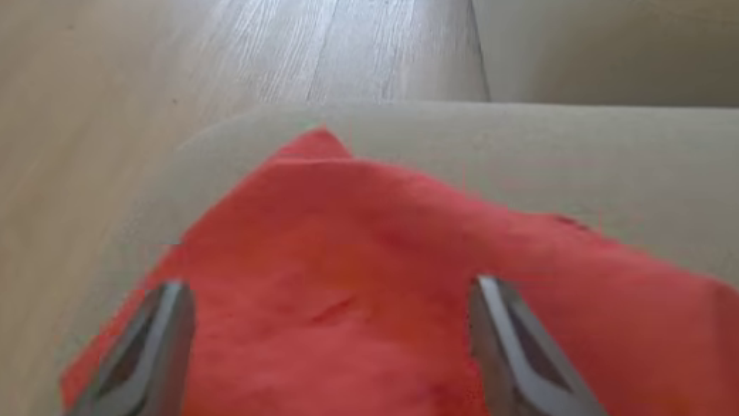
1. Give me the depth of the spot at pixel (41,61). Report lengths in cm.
It's about 108.2 cm away.
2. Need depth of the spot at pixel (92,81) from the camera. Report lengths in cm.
I'd estimate 104.4 cm.
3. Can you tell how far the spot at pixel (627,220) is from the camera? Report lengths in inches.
11.7 in from the camera.
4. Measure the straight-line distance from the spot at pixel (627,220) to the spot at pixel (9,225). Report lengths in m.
Just about 0.774 m.
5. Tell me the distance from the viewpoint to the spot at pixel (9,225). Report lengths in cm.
83.5 cm or so.
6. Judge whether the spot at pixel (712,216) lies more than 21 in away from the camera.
No.
